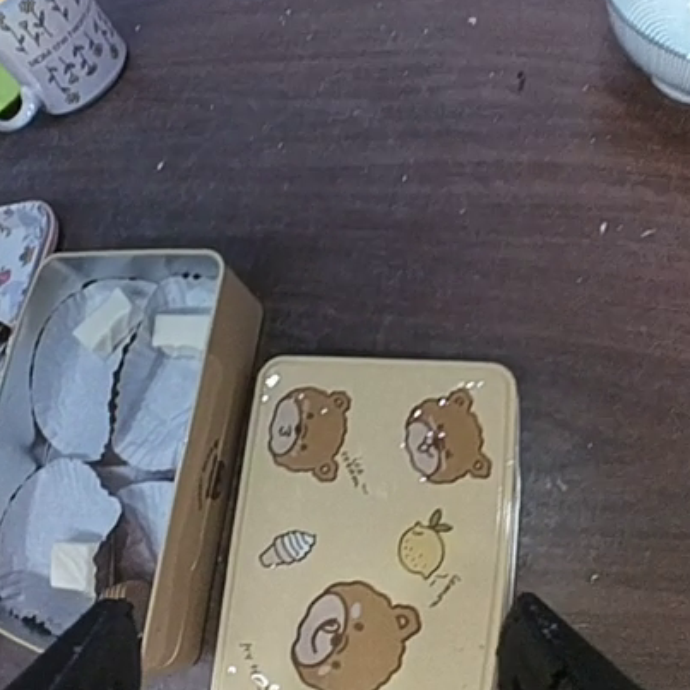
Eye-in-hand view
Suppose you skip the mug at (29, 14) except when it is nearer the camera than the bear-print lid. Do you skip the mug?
yes
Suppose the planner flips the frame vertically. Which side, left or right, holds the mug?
left
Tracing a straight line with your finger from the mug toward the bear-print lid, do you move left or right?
right
